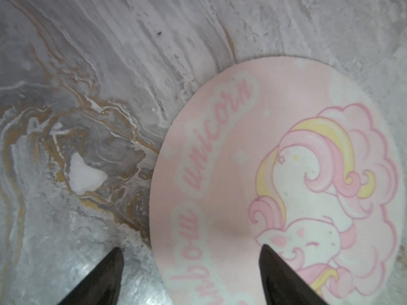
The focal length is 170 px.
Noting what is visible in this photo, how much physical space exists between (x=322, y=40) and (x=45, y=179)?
183mm

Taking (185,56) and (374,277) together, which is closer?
(185,56)

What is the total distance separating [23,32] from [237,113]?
0.119 m

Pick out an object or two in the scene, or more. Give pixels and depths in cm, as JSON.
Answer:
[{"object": "counter", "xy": [58, 79], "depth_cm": 8.5}]

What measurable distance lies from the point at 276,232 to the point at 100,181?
0.356 feet

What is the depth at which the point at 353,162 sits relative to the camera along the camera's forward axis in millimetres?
123

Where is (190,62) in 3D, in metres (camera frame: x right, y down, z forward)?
(-0.008, -0.049, 0.100)

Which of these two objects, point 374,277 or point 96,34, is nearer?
point 96,34

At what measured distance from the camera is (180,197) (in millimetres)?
97

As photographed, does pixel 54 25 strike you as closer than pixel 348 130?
Yes

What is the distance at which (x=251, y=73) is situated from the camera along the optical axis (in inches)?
4.25

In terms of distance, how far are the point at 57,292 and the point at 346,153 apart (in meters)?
0.190

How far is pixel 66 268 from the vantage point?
85 millimetres

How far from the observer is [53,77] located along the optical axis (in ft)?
0.277

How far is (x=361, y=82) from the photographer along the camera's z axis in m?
0.125

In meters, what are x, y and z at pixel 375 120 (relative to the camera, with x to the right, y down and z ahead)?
(0.119, -0.021, 0.128)

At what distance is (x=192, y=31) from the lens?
10.0 cm

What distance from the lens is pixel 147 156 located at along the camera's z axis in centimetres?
9.4
